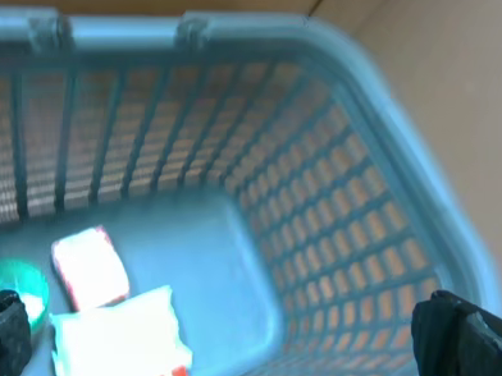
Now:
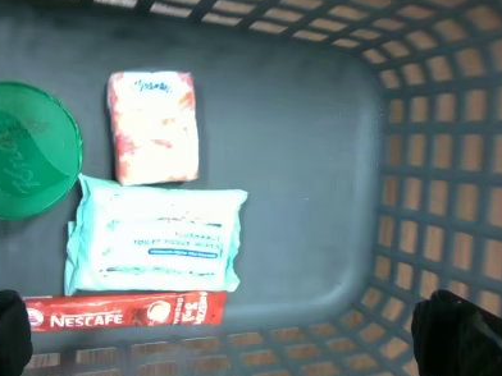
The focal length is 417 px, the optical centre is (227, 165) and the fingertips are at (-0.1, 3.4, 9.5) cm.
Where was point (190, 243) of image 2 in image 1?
[142, 336]
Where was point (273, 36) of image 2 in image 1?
[145, 189]
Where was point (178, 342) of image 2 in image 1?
out of view
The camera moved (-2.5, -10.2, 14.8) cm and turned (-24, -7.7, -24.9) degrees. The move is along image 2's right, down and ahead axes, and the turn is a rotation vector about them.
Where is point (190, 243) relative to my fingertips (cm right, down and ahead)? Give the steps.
Match in image 1: (142, 336)
Lens distortion: small
Corrected for the turn = (142, 336) rotated by (24, 7.7, 24.9) degrees = (179, 121)
Parallax in y = 121 - 243 = -122 px
Pixels from centre = 121 - 165 = -44 px
Depth = (focal length * move down - pixels from centre * move ahead) / parallax = (417 * (-10.2) - (-44) * 14.8) / (-122) = (-4253.4 - (-651.2)) / (-122) = -3602.2 / (-122) = 29.5 cm
Right of the camera = (x - centre x) * depth / focal length = (190 - 227) * 29.5 / 417 = -2.6 cm
Down from the camera = (y - centre y) * depth / focal length = (243 - 165) * 29.5 / 417 = 5.5 cm
From the fingertips = (right, down, depth) - fingertips = (-2.6, 5.5, 29.5) - (-0.1, 3.4, 9.5) = (-2.5, 2.1, 20.0) cm
Between the fingers? no
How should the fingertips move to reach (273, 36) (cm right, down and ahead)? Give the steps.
Match in image 1: (145, 189)
Lens distortion: small
Corrected for the turn = (145, 189) rotated by (24, 7.7, 24.9) degrees = (234, -14)
Parallax in y = -14 - 36 = -50 px
Pixels from centre = -14 - 165 = -179 px
Depth = (focal length * move down - pixels from centre * move ahead) / parallax = (417 * (-10.2) - (-179) * 14.8) / (-50) = (-4253.4 - (-2649.2)) / (-50) = -1604.2 / (-50) = 32.1 cm
Right of the camera = (x - centre x) * depth / focal length = (273 - 227) * 32.1 / 417 = 3.5 cm
Down from the camera = (y - centre y) * depth / focal length = (36 - 165) * 32.1 / 417 = -9.9 cm
From the fingertips = (right, down, depth) - fingertips = (3.5, -9.9, 32.1) - (-0.1, 3.4, 9.5) = (3.6, -13.3, 22.6) cm
Between the fingers? no
